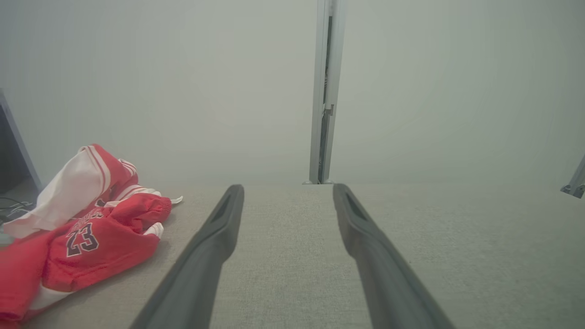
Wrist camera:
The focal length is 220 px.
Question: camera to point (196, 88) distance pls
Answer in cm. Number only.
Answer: 64.1

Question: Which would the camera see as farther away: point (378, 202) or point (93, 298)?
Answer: point (378, 202)

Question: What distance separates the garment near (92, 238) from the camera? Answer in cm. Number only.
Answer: 21.8

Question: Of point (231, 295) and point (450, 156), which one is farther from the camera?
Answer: point (450, 156)

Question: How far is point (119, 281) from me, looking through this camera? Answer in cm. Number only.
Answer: 24.1

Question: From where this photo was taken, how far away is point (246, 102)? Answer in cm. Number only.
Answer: 66.1

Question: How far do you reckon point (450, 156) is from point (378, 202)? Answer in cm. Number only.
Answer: 52.3

